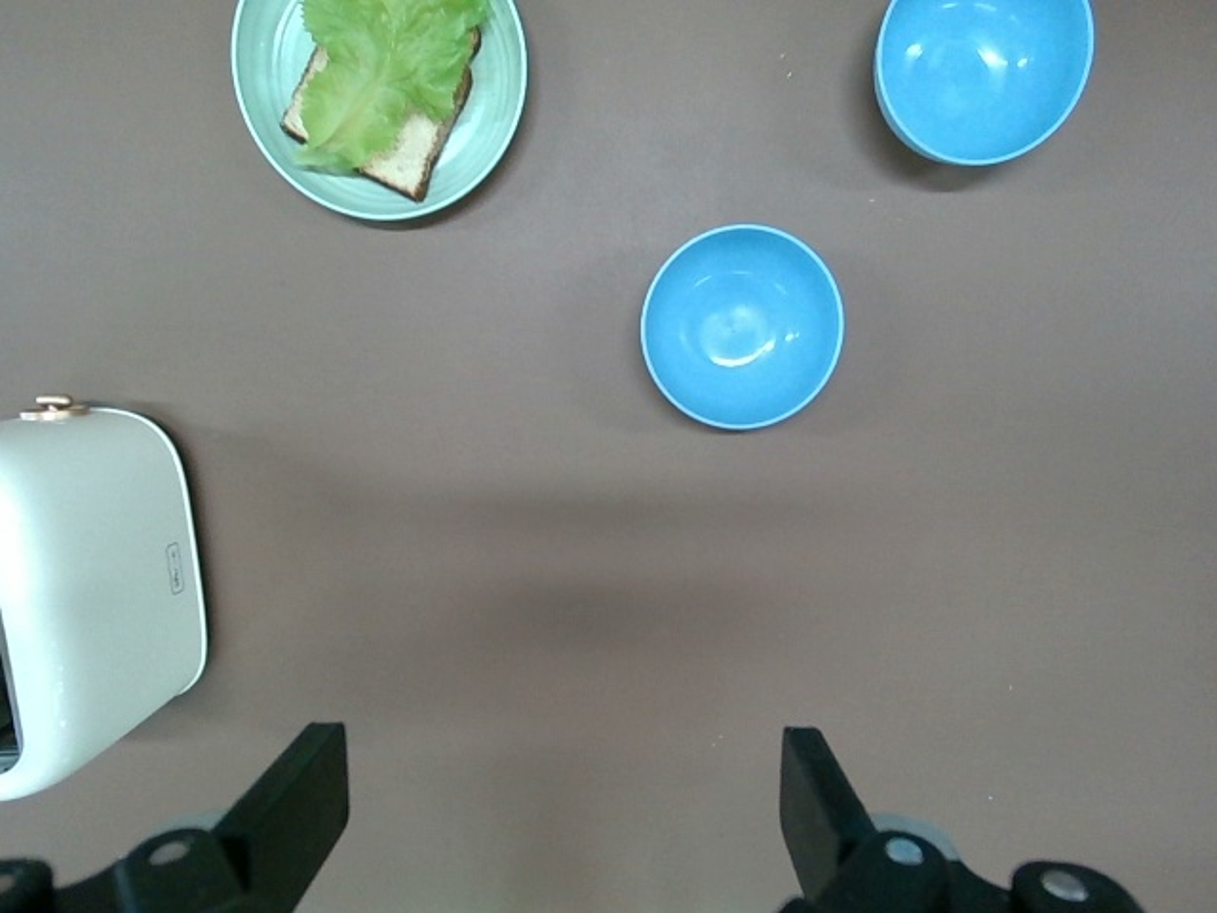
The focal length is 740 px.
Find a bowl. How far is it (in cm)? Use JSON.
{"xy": [742, 312], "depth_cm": 52.4}
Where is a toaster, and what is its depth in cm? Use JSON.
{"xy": [103, 626], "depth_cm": 45.7}
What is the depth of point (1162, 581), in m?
0.565
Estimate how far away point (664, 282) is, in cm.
50.2
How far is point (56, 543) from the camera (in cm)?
42.1
